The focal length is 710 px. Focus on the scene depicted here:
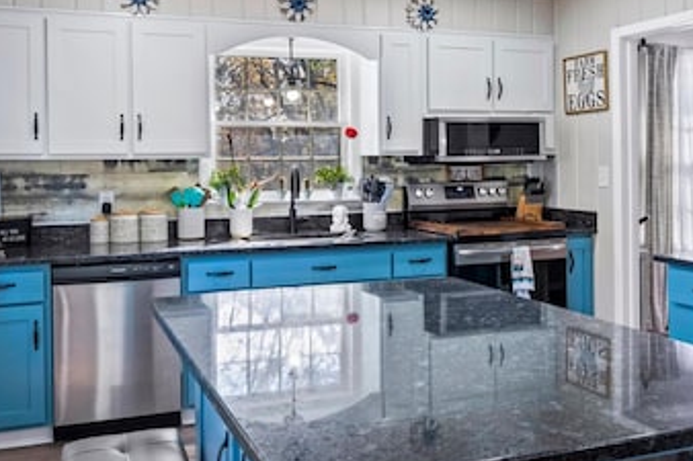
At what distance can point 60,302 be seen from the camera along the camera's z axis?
331 centimetres

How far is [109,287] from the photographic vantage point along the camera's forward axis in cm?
340

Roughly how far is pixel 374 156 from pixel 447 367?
3.08 m

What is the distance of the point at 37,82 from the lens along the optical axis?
11.5ft

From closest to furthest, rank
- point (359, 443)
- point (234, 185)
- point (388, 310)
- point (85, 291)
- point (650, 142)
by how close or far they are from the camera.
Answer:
point (359, 443)
point (388, 310)
point (85, 291)
point (234, 185)
point (650, 142)

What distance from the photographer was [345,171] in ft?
14.8

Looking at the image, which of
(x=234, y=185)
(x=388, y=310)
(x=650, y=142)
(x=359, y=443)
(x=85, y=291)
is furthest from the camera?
(x=650, y=142)

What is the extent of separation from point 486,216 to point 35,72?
3.04m

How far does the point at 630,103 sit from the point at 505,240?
1088 millimetres

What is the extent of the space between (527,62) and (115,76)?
8.73ft

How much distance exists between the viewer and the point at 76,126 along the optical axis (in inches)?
142

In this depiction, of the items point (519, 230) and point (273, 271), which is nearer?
point (273, 271)

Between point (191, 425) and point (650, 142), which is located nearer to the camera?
point (191, 425)

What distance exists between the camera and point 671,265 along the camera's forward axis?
3687mm

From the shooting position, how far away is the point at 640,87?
189 inches

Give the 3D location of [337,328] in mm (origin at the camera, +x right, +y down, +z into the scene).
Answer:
(-29, 250, 1865)

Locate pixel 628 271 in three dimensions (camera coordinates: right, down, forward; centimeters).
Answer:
(165, 23, 442)

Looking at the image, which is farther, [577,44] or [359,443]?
[577,44]

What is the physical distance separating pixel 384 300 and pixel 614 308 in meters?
2.74

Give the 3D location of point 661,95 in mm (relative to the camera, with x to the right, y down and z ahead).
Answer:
(2065, -912, 4862)

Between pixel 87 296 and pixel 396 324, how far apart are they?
2004 millimetres

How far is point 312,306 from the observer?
7.05 feet

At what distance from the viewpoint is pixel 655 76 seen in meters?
4.84
